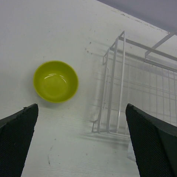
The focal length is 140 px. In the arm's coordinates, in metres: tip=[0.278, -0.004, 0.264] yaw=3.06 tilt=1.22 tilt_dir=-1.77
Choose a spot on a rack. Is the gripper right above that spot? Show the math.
Rack: at (145, 92)
Spot straight below the gripper: (54, 131)
Gap right in the picture ≈ 0.302 m
Gap up in the picture ≈ 0.138 m
Picture right, in the arm's axes = (cos(yaw), sin(yaw)) = (cos(3.06), sin(3.06)) = (-0.997, 0.082)
Picture up, in the arm's axes = (-sin(yaw), cos(yaw)) = (-0.082, -0.997)
Move = gap right × picture right + gap up × picture up = 0.302 × (-0.997, 0.082) + 0.138 × (-0.082, -0.997) = (-0.312, -0.113) m
Goal = tip + move = (0.278, -0.004) + (-0.312, -0.113) = (-0.034, -0.117) m
Length of the move = √((-0.312)² + (-0.113)²) = 0.332 m
Lined up (within 0.02 m)? 0.332 ≥ 0.02, so no
